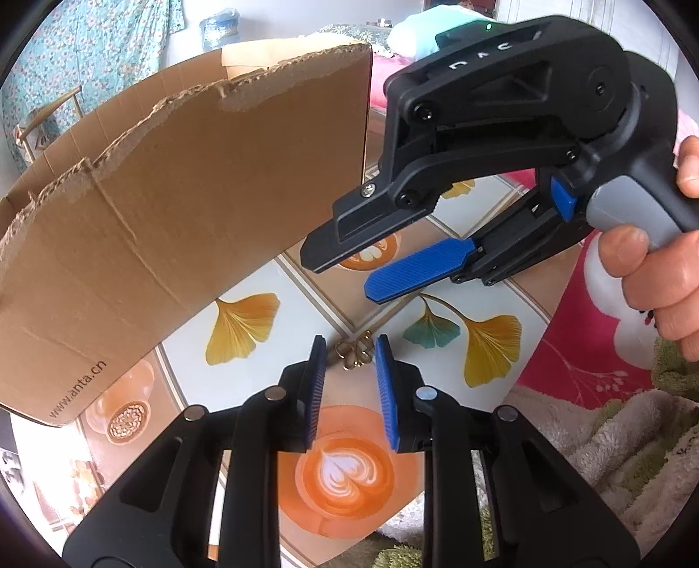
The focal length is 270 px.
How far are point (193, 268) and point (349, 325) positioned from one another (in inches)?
3.44

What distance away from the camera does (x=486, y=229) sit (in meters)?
0.125

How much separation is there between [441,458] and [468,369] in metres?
0.082

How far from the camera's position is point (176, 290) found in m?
0.118

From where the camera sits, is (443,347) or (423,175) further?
(443,347)

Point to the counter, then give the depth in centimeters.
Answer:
[301,314], 14.3 centimeters

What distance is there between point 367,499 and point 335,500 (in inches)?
0.55

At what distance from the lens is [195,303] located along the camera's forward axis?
0.441 feet

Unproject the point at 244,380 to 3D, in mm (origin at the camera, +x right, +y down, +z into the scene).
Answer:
(-54, 52, 121)

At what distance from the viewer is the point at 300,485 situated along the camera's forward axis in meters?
0.093

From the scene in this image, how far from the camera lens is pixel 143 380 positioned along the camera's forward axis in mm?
114

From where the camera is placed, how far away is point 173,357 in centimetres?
12.5

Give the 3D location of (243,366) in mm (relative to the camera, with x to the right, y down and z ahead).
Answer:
(-56, 46, 125)

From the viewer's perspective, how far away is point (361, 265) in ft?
0.531

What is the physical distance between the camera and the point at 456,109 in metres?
0.052

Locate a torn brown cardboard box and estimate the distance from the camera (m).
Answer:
(153, 209), 0.083 m

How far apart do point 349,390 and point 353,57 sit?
0.536 ft

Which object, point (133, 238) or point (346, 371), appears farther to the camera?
point (346, 371)

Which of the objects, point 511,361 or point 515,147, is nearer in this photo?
point 515,147
